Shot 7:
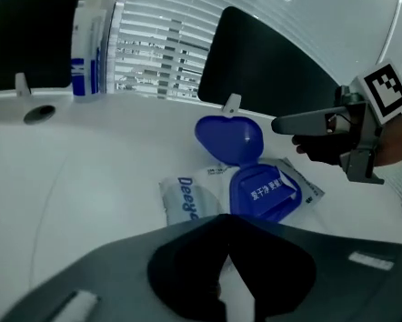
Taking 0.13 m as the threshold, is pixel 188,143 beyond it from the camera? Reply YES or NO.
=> YES.
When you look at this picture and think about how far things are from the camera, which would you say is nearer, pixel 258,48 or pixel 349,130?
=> Pixel 349,130.
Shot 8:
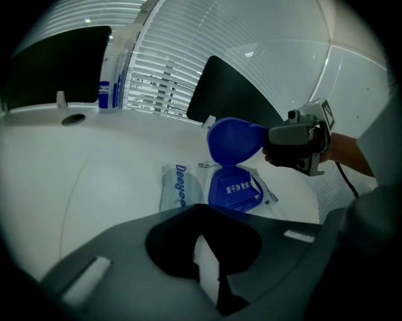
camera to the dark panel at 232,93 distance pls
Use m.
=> 0.312 m.
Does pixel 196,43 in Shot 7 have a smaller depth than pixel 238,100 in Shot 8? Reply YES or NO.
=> YES.
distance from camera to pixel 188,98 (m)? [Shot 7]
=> 0.344 m.
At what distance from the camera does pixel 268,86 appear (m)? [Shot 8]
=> 0.358 m.
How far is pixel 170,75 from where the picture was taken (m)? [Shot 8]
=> 0.243 m.
